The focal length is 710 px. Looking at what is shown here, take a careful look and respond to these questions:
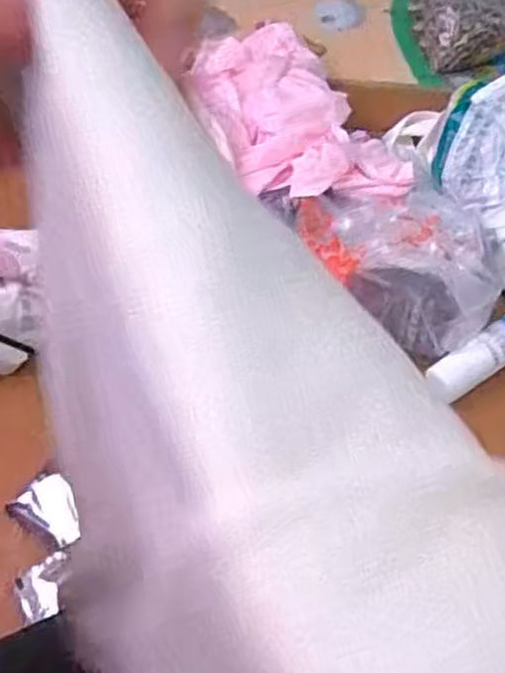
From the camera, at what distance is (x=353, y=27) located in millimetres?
1043

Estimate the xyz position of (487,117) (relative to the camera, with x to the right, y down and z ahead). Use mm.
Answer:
(266, -248, 751)

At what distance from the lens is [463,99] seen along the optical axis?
2.535ft

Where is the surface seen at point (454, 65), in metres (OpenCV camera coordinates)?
(0.291, -0.391, 0.952)

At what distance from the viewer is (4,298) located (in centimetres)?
67.6

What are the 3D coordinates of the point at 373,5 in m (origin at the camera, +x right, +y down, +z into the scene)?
(0.191, -0.523, 1.049)

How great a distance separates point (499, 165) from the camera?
74.9 cm

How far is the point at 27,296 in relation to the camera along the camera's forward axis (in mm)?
685

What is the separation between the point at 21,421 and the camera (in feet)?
2.263

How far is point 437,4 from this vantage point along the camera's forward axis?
94.1 centimetres

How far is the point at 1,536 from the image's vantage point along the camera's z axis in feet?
2.114

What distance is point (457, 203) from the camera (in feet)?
2.561
